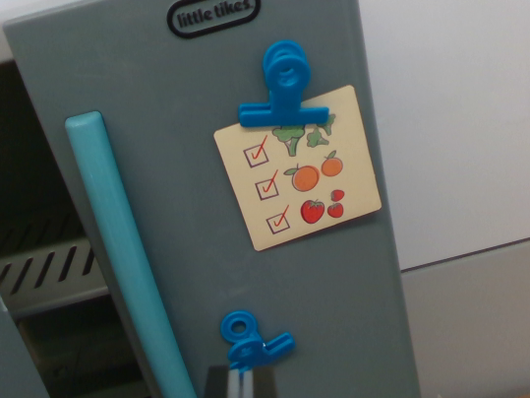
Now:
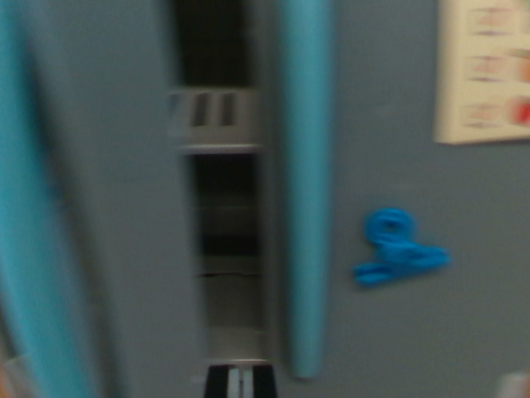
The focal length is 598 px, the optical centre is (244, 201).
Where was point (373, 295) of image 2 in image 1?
hidden
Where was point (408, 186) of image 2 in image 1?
[244, 288]
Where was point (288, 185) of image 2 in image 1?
[134, 313]
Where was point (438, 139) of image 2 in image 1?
[256, 248]
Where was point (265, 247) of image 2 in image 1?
[140, 366]
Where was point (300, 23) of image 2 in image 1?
[101, 189]
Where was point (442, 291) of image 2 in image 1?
[309, 368]
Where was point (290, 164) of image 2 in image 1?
[129, 296]
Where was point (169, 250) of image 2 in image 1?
[28, 396]
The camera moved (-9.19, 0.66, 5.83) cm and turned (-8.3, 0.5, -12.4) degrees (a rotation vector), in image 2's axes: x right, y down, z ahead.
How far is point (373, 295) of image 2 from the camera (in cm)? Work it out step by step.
In image 1: hidden, so can't triangulate
Depth by eye ≈ 34.4 cm
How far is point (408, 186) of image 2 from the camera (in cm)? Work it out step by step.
In image 1: (244, 288)
Lens distortion: small
Without the rotation = (244, 288) rotated by (8.3, -0.5, 12.4) degrees = (230, 199)
Shift in x = 230 - 408 = -178 px
Pixels from centre = 230 - 244 = -14 px
Depth = (focal length × move right - pixels from centre × move ahead) / shift = (598 × (-9.19) - (-14) × 5.83) / (-178) = (-5495.62 - (-81.62)) / (-178) = -5414 / (-178) = 30.4 cm
